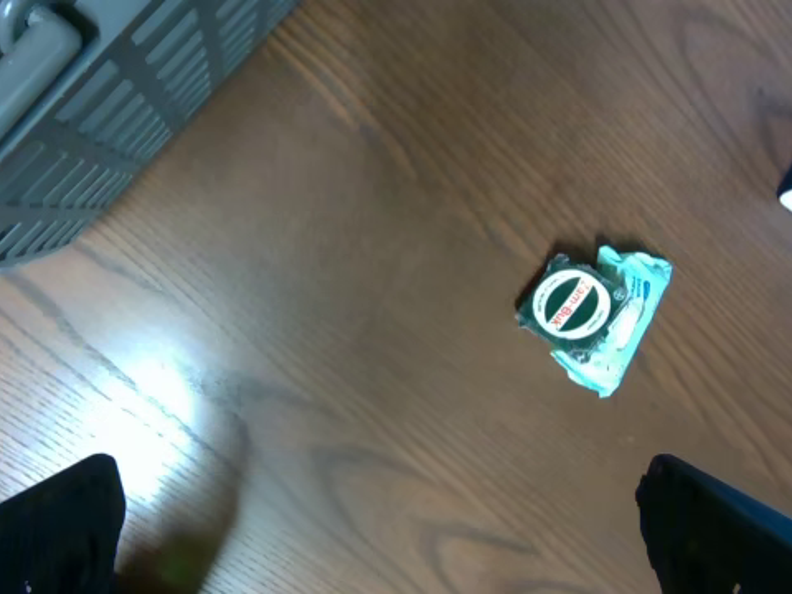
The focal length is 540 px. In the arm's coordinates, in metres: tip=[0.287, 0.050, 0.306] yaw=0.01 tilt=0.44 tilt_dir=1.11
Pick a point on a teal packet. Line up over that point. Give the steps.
Teal packet: pixel (588, 307)
Spot straight below the gripper: (288, 315)
Gap right in the image ≈ 0.226 m
Gap up in the image ≈ 0.007 m
Image right, in the arm's axes = (cos(yaw), sin(yaw)) = (cos(0.01), sin(0.01)) = (1.000, 0.010)
Image up, in the arm's axes = (-sin(yaw), cos(yaw)) = (-0.010, 1.000)
Move = gap right × image right + gap up × image up = 0.226 × (1.000, 0.010) + 0.007 × (-0.010, 1.000) = (0.226, 0.009) m
New position = tip + move = (0.287, 0.050) + (0.226, 0.009) = (0.513, 0.059) m
Length of the move = √(0.226² + 0.009²) = 0.226 m
Lined up already (within 0.02 m)? 0.226 ≥ 0.02, so no
